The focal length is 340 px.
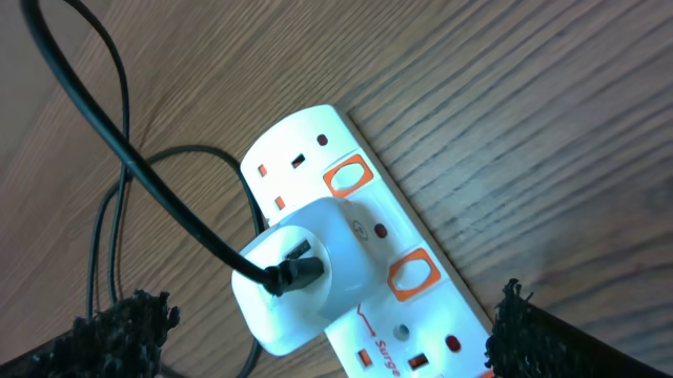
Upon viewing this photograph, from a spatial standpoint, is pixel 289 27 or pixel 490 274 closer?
pixel 490 274

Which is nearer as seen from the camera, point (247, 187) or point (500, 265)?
point (500, 265)

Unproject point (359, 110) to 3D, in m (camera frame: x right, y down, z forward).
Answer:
(0.015, -0.044, 0.195)

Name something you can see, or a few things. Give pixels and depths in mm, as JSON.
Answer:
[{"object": "white adapter", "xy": [352, 268], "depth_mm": 128}, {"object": "orange switch", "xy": [412, 275], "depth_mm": 150}]

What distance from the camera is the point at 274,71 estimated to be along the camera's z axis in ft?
0.745

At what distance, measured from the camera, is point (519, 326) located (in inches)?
3.28

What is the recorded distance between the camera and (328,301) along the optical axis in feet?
0.425

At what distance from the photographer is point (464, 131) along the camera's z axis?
166mm

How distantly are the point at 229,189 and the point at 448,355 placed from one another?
0.170m

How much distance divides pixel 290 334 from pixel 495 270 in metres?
0.096

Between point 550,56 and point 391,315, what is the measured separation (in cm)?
13.6

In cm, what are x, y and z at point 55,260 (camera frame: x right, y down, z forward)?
(-29.0, 7.7, 35.2)

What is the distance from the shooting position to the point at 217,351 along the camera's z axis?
235mm

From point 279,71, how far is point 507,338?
0.645ft

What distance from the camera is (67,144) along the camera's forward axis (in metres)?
0.356

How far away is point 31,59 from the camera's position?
34.7 centimetres

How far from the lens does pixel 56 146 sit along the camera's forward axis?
36.8 centimetres

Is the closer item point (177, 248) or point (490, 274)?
point (490, 274)
